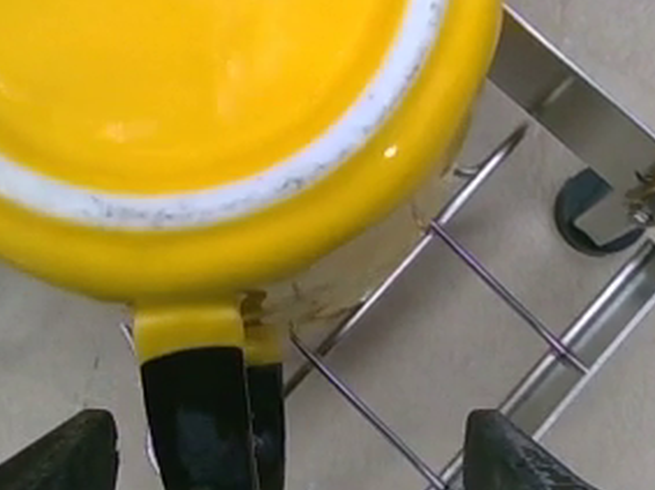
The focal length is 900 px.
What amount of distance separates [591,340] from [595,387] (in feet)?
0.039

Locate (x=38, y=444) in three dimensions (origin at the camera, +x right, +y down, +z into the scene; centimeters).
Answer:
(-4.0, 2.8, 12.4)

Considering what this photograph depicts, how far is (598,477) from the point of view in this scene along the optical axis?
228 millimetres

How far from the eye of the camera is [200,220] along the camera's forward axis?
0.097m

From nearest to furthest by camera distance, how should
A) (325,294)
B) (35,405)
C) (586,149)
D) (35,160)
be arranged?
(35,160) → (325,294) → (586,149) → (35,405)

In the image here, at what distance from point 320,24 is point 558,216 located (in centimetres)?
14.9

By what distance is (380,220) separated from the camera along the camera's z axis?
103 mm

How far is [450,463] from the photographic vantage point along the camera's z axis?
227 millimetres

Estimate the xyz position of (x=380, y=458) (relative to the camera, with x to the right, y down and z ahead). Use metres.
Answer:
(0.014, 0.055, 0.227)

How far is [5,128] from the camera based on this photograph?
0.099 metres

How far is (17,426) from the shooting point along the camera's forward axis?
22.6cm

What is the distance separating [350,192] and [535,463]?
45 millimetres

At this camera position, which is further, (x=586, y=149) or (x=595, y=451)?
(x=595, y=451)

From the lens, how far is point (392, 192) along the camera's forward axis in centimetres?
10.0

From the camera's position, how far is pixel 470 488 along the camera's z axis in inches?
5.55

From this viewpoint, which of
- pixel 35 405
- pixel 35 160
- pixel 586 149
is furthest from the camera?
pixel 35 405

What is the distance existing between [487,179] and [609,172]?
0.057 metres

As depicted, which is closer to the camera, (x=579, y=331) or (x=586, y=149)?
(x=586, y=149)

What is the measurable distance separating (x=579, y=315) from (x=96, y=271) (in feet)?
0.533

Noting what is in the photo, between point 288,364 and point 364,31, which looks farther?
point 288,364

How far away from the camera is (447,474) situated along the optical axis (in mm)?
226

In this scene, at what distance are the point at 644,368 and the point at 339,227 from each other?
0.521ft

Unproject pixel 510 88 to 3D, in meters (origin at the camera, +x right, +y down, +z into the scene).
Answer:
(0.038, -0.032, 0.188)
